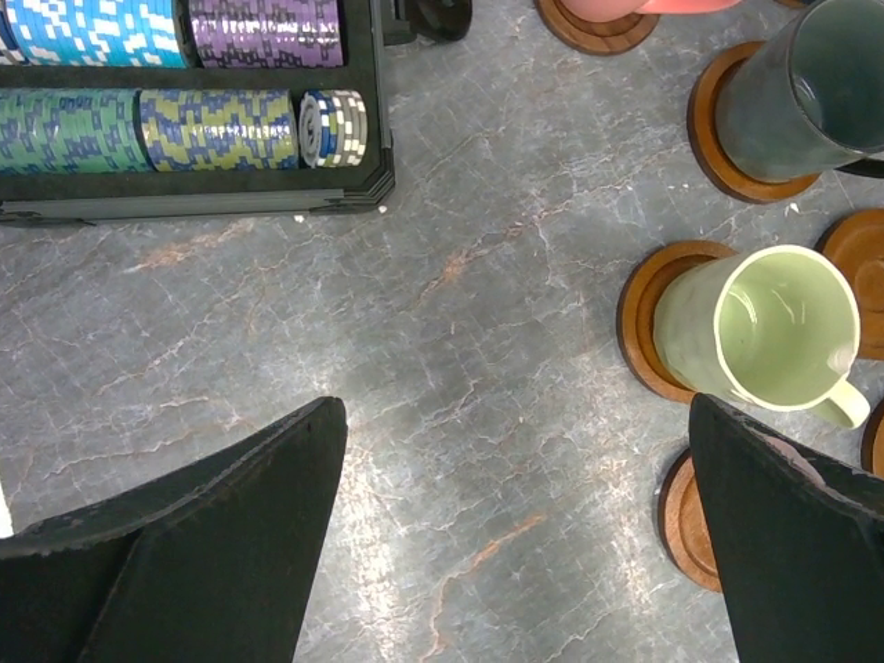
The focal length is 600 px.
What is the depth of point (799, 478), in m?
0.091
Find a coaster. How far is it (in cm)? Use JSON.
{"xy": [876, 245], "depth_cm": 42.6}
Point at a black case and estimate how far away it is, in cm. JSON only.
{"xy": [31, 200], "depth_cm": 28.0}
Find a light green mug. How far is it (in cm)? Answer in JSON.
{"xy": [758, 330], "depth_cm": 39.1}
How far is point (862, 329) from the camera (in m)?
0.426
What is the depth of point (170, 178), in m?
0.293
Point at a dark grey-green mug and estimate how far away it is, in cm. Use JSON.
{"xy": [823, 100], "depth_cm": 39.8}
